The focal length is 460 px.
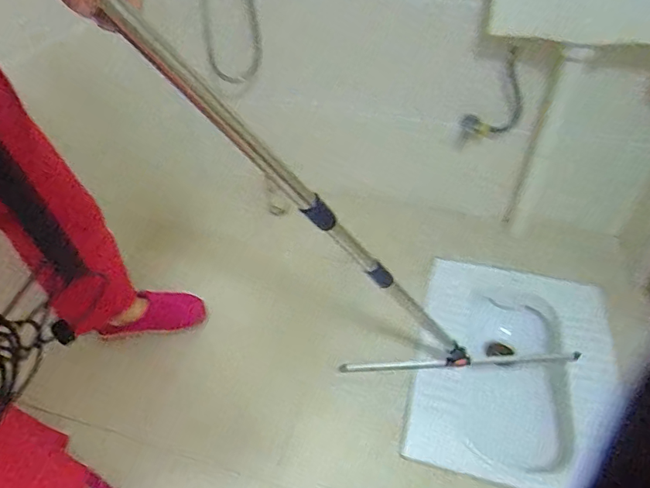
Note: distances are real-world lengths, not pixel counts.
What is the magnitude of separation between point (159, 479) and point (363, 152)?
960 millimetres

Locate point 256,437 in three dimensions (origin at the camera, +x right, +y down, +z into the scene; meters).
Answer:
(-0.138, 0.385, 0.908)

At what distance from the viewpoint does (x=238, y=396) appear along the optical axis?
97.9cm

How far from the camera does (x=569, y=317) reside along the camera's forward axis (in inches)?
43.17

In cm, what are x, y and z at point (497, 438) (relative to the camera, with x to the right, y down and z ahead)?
(32.9, 37.3, 88.3)

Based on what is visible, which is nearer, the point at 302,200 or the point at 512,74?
the point at 302,200

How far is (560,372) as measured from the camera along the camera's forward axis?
0.985 metres

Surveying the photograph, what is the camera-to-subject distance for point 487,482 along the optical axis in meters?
0.826

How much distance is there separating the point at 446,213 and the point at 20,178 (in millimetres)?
1101

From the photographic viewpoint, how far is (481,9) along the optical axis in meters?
0.979

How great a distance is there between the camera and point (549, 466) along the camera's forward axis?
2.817 feet

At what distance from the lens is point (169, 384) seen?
97.1 cm

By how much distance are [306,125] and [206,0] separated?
0.407 metres

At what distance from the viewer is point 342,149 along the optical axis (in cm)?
134.6

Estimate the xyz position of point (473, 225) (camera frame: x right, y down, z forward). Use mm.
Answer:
(421, -55, 1310)

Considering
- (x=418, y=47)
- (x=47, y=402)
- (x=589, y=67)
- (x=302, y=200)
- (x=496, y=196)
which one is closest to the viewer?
(x=302, y=200)

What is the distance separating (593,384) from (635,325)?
192 millimetres

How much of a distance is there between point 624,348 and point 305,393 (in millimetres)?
709

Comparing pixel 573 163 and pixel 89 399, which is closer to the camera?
pixel 89 399

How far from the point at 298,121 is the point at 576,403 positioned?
0.985m

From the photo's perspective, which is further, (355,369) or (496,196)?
(496,196)

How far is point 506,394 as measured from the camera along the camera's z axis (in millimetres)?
954

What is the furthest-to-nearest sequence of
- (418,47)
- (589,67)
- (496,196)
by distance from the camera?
(496,196), (418,47), (589,67)
